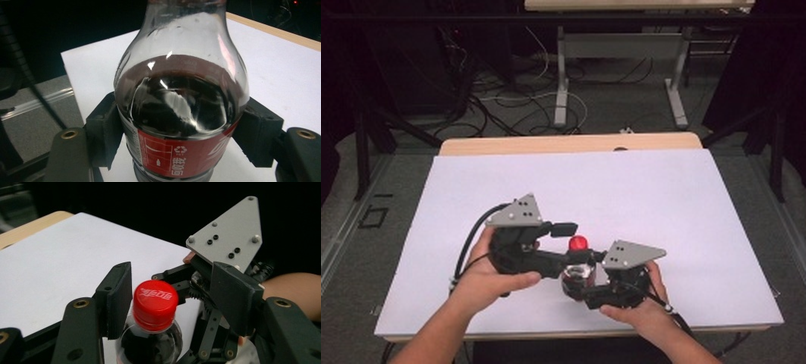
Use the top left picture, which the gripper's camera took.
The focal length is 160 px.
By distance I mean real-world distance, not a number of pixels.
The spot at pixel [170, 99] and the spot at pixel [135, 113]: distance?
1.6 centimetres.

Estimate the real-world distance between the spot at pixel [197, 144] and the spot at pixel [265, 11].
a. 120.4 centimetres b. 81.7 centimetres c. 177.4 centimetres
c

I'd like to know the distance between the spot at pixel [31, 8] and the spot at pixel [286, 81].
a. 103.9 centimetres b. 58.6 centimetres
a

